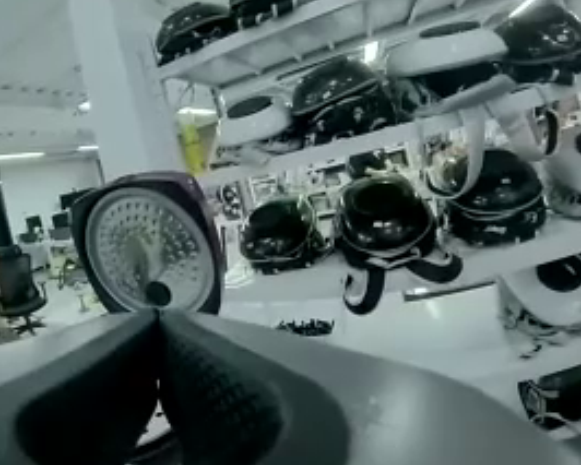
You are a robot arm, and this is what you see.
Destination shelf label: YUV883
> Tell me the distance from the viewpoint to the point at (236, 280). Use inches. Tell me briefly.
52.3 inches or so.
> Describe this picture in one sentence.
Dark gripper jaws are in front of a round, dimpled object with a dark frame, with shelves of shiny black and white strapped items behind it and an office chair off to the left.
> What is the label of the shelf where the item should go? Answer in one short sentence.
The item should go to the shelf labelled YUV883.
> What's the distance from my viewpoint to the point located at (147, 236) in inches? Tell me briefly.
Approximately 19.5 inches.
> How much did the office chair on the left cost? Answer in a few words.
Can't tell from the photo.
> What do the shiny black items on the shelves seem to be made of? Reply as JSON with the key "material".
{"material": "plastic"}
